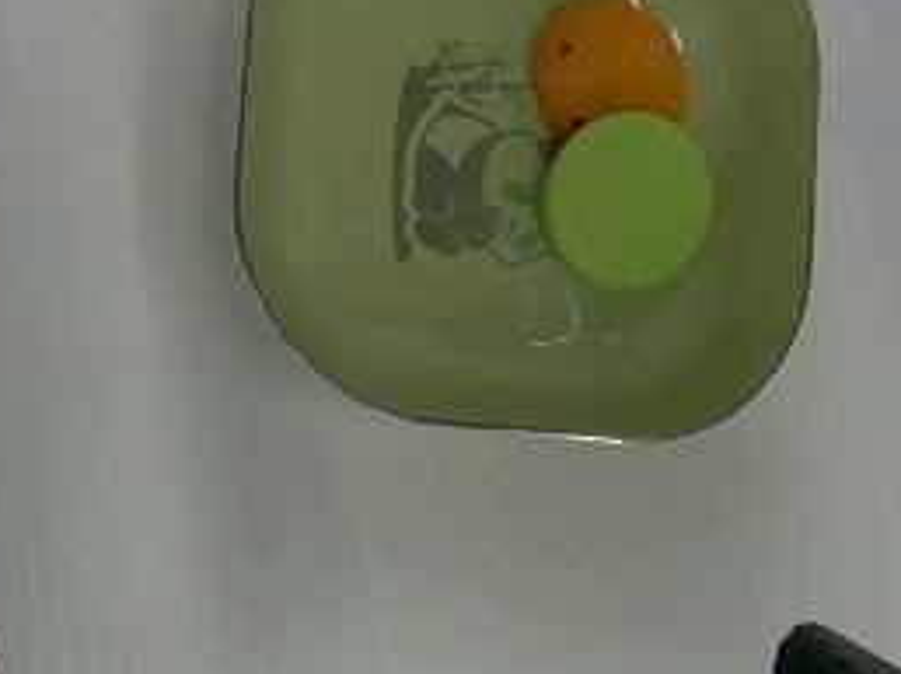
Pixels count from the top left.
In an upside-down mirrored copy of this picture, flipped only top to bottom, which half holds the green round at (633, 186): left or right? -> right
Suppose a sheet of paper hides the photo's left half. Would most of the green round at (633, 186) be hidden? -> no
